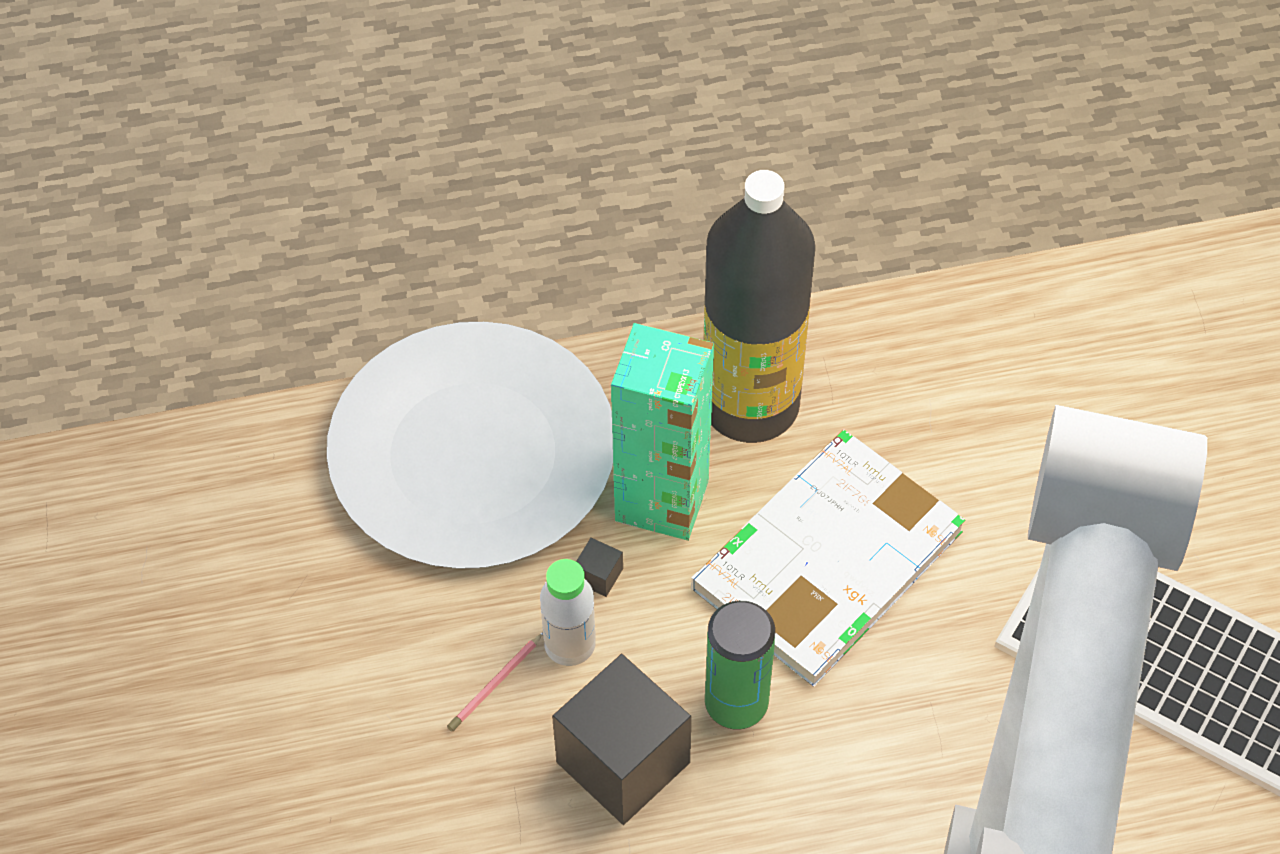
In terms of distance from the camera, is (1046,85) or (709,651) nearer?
(709,651)

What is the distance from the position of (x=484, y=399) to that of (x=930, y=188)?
113.4 cm

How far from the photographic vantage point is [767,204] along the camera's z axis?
5.877ft

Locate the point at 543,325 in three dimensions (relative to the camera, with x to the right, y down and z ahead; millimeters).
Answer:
(-122, -128, 2913)

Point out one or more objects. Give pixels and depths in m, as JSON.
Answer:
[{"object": "bottle", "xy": [758, 311], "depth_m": 1.864}, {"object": "block", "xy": [600, 565], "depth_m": 1.937}]

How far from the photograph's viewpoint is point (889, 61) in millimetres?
3139

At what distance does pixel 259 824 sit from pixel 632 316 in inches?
47.24

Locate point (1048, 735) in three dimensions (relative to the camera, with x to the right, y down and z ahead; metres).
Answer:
(0.238, 0.180, 1.346)

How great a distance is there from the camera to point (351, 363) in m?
2.885

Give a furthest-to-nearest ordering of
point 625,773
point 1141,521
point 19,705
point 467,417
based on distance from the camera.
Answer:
point 467,417 > point 19,705 > point 625,773 > point 1141,521

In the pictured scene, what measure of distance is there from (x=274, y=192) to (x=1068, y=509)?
6.083 ft

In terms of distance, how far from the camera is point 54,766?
187.8 cm

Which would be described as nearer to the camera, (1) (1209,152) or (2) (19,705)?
(2) (19,705)

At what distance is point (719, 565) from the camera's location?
194.8cm

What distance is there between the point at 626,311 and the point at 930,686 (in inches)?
43.53

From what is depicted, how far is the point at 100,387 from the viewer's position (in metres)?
2.868

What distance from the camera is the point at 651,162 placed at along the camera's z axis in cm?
304.9

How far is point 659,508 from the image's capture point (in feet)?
6.402
